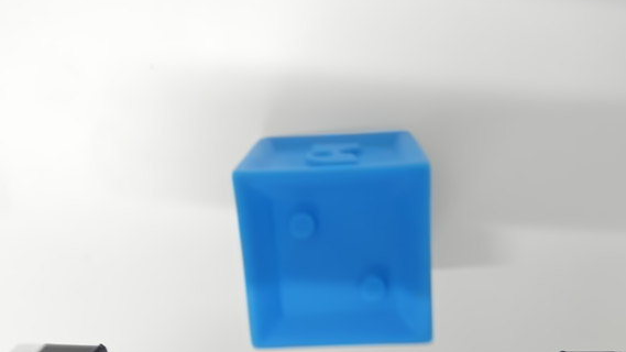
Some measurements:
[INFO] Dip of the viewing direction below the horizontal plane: 78°
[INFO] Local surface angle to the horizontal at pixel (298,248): 2°
